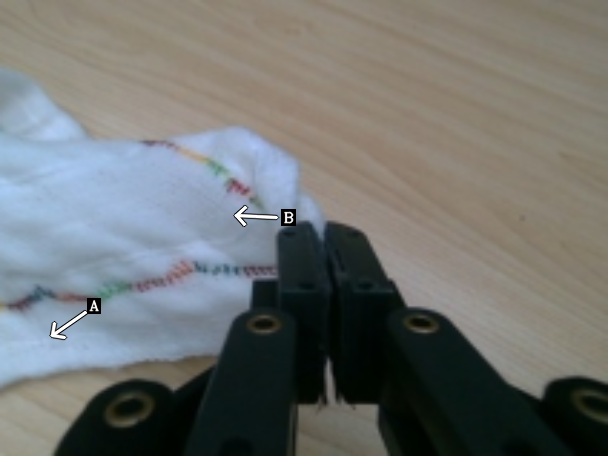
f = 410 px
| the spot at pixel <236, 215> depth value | 5.3 inches |
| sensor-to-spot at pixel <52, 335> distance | 4.6 inches |
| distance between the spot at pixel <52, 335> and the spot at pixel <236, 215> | 2.6 inches |
